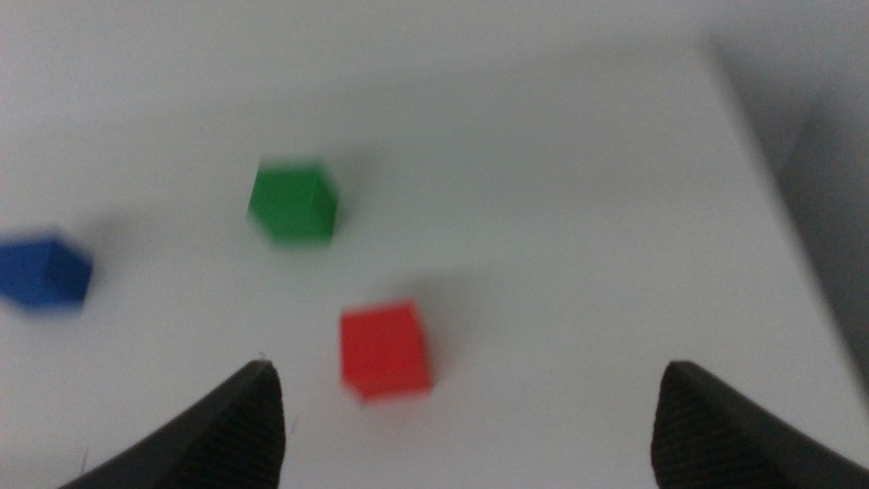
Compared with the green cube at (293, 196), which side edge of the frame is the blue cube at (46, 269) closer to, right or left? left
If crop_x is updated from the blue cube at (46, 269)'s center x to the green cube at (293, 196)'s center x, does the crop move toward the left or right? right
